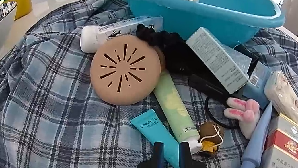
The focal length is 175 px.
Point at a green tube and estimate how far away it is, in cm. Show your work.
Pixel: (173, 105)
Edges: (166, 118), (186, 109)
Apparent span = sqrt((186 - 166)**2 + (118 - 109)**2) = 22 px
Actual span ~ 2.3 cm
Distance = focal length * actual span / apparent span = 175 * 2.3 / 22 = 18.3 cm
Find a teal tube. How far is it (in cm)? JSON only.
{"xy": [155, 134], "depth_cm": 16.7}
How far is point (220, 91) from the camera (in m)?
0.204
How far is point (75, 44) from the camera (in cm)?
22.2
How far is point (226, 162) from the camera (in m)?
0.166
